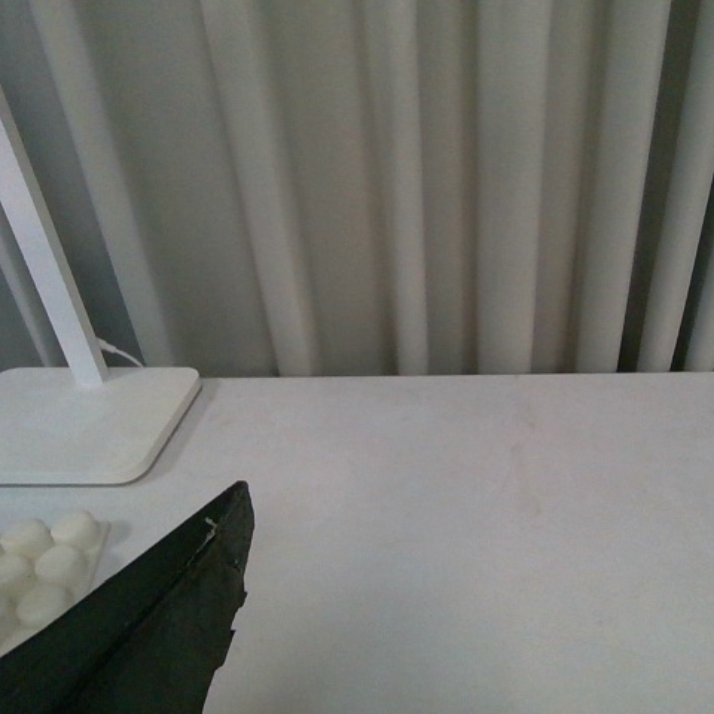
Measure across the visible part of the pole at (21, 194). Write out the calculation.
True span ≈ 3.2 cm
Edge pixels: (0, 203), (39, 188)
Apparent span = √((39 - 0)² + (203 - 188)²) = 42 px
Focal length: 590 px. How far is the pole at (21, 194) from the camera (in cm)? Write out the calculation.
Depth = focal length · true span / apparent span = 590 · 3.2 / 42 = 45.0 cm
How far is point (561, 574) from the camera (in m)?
0.382
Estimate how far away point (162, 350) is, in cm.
63.8
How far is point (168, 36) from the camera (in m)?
0.498
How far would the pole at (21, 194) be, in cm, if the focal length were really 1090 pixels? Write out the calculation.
Depth = focal length · true span / apparent span = 1090 · 3.2 / 42 = 83.0 cm
